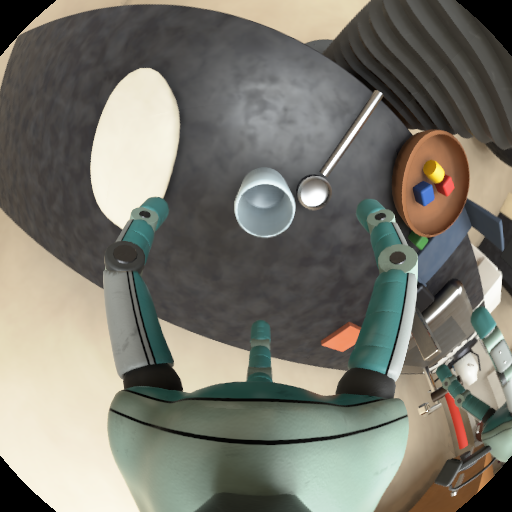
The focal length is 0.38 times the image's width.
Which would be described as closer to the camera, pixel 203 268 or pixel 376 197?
pixel 376 197

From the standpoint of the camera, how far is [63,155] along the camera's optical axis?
0.746 ft

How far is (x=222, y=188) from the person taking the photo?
0.29 metres

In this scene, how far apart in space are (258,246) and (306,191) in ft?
0.42

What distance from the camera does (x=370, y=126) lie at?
218 millimetres

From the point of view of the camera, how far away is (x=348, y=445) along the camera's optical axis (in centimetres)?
1.9

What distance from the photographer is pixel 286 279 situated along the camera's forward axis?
38.8 cm

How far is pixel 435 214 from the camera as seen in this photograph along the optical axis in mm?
281

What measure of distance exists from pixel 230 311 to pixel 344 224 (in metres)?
0.32

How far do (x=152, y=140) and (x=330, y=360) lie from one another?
2.599 ft

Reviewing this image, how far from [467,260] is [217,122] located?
2.442ft

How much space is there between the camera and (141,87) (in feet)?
0.56

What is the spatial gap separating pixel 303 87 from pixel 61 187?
20.51 inches

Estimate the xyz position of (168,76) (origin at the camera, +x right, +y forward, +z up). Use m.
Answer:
(-0.130, 0.182, 0.267)

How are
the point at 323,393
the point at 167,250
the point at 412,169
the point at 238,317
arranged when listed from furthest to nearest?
the point at 323,393 → the point at 238,317 → the point at 167,250 → the point at 412,169

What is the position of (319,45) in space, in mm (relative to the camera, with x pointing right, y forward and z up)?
(290, 481, 963)

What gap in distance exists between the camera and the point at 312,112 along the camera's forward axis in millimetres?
218

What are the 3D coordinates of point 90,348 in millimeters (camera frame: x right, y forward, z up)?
(-581, 457, -325)

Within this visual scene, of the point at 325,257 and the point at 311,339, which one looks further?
the point at 311,339

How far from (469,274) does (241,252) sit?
762 millimetres

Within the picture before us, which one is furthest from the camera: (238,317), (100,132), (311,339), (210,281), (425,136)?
(311,339)

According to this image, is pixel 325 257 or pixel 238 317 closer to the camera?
pixel 325 257

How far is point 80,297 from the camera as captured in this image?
553 mm
